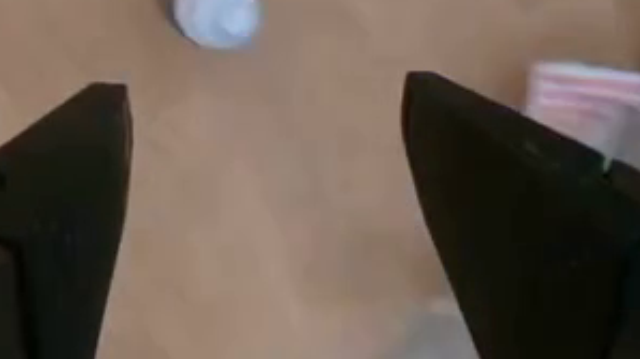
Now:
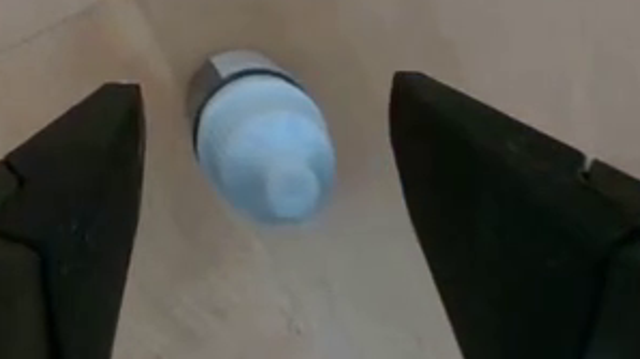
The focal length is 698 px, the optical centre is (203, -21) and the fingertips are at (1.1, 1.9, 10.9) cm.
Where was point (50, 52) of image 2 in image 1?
out of view
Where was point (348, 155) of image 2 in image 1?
[268, 12]
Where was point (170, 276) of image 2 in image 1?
[155, 101]
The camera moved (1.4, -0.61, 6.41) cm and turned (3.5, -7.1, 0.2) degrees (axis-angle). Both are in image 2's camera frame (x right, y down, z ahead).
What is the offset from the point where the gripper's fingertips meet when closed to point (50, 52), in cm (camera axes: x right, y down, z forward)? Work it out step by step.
Same point in image 1: out of view, so can't triangulate
Estimated depth ≈ 11.7 cm
Right of the camera = (x − centre x) × depth / focal length = (50 − 203) × 11.7 / 698 = -2.6 cm
Down from the camera = (y − centre y) × depth / focal length = (52 − (-21)) × 11.7 / 698 = 1.2 cm
From the fingertips = (right, down, depth) − fingertips = (-2.6, 1.2, 11.7) − (1.1, 1.9, 10.9) = (-3.7, -0.7, 0.8) cm
Between the fingers? maybe
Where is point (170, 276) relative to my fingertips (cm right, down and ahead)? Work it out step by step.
Same point in image 1: (155, 101)
Lens distortion: small
With the camera's turn undone = (155, 101) rotated by (-3.5, 7.1, -0.2) degrees = (242, 145)
Shift in y = 145 − 276 = -131 px
Pixels from centre = 145 − (-21) = 166 px
Depth = (focal length × move down − pixels from centre × move ahead) / shift = (698 × (-0.61) − 166 × 6.41) / (-131) = (-425.78 − 1064.06) / (-131) = -1489.84 / (-131) = 11.4 cm
Right of the camera = (x − centre x) × depth / focal length = (170 − 203) × 11.4 / 698 = -0.5 cm
Down from the camera = (y − centre y) × depth / focal length = (276 − (-21)) × 11.4 / 698 = 4.9 cm
From the fingertips = (right, down, depth) − fingertips = (-0.5, 4.9, 11.4) − (1.1, 1.9, 10.9) = (-1.6, 3.0, 0.5) cm
Between the fingers? no
